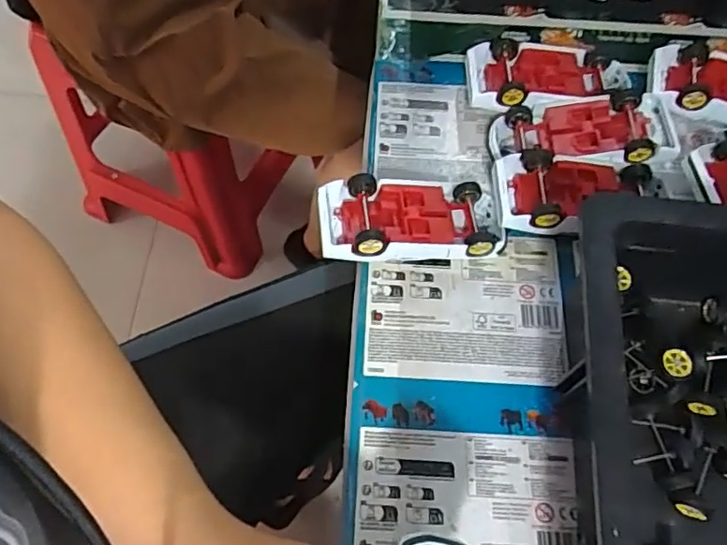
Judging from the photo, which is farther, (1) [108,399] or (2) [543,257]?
(2) [543,257]

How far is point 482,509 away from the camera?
0.334 metres

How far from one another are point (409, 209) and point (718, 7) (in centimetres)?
35.8

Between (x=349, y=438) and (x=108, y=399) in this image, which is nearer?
(x=108, y=399)

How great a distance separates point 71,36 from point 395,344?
59.2 centimetres

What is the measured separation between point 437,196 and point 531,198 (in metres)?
0.070

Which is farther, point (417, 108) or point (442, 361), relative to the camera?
point (417, 108)

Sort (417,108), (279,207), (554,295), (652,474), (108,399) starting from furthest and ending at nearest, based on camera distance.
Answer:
(279,207), (417,108), (554,295), (652,474), (108,399)

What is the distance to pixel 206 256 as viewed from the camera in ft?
3.853

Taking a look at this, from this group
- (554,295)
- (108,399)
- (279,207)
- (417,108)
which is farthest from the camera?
(279,207)

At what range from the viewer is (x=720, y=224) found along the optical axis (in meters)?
0.318

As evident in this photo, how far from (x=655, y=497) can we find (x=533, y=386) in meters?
0.090

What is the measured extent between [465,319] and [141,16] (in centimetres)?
54.1

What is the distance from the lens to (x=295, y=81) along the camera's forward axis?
69.6 centimetres

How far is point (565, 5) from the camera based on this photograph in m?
0.512

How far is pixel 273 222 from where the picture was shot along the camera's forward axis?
3.883 ft

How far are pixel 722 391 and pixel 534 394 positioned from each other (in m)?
0.109

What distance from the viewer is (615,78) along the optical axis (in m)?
0.470

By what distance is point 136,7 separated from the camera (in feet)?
2.153

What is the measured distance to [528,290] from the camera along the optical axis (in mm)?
396

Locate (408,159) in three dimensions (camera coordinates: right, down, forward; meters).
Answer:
(0.035, -0.088, 0.443)

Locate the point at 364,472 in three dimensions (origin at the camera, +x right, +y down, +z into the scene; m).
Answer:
(0.001, 0.120, 0.343)

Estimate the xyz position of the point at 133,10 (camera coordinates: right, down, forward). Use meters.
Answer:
(-0.265, -0.302, 0.657)
